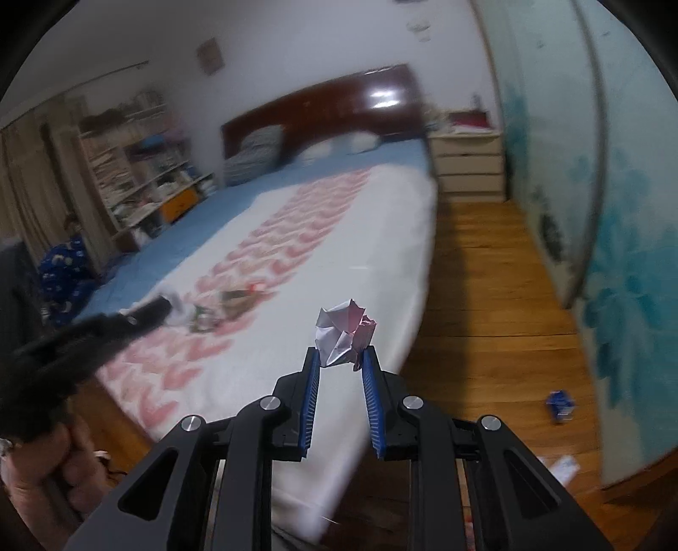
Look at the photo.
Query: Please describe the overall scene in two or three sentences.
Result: The photo shows a bedroom with a large bed, a wooden floor and pale panels decorated with blue floral designs on the right. In the foreground, a black two-fingered gripper holds a crumpled, paper-like object. A hand and another dark device are visible at the left edge, and cluttered shelves stand in the background.
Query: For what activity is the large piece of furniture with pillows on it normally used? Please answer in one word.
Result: Sleeping
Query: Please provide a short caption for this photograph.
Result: A black gripper holds a crumpled piece of material in a bedroom.
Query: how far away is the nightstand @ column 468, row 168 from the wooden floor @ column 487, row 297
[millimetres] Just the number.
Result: 1012
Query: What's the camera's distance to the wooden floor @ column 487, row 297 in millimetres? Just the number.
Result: 954
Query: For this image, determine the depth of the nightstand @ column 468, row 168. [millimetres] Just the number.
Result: 1452
